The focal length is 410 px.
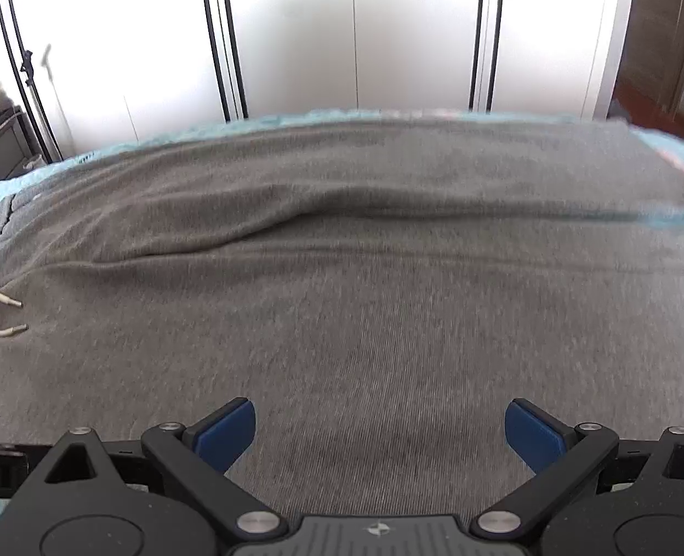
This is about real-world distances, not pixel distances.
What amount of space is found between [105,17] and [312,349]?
4.645 ft

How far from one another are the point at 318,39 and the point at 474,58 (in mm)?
496

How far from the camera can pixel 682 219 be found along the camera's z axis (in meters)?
0.311

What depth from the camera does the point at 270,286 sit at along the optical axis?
27.4cm

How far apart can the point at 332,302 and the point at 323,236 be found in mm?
60

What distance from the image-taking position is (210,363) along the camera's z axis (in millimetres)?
248

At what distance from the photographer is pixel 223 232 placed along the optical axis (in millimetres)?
300

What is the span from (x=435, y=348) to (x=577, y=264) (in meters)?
0.141

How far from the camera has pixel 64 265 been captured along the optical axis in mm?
338

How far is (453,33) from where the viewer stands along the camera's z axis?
1.090 meters

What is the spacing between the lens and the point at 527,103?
1.247m

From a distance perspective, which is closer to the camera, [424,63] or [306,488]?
[306,488]

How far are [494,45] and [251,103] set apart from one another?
0.816m

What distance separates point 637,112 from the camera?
191.1 cm

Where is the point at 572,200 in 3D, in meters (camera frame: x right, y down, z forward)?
(0.199, -0.071, 0.316)

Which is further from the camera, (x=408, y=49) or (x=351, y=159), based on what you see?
(x=408, y=49)

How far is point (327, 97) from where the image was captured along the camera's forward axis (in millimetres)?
1279

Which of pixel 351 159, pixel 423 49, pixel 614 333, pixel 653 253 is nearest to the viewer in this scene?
pixel 614 333

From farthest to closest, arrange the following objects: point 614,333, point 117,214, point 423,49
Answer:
1. point 423,49
2. point 117,214
3. point 614,333

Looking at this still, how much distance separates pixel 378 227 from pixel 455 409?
14.4 centimetres

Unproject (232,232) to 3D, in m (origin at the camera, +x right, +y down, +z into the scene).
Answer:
(-0.082, -0.035, 0.299)

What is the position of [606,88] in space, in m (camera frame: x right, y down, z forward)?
(0.934, -0.717, 1.153)

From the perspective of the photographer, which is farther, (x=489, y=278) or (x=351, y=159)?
(x=351, y=159)
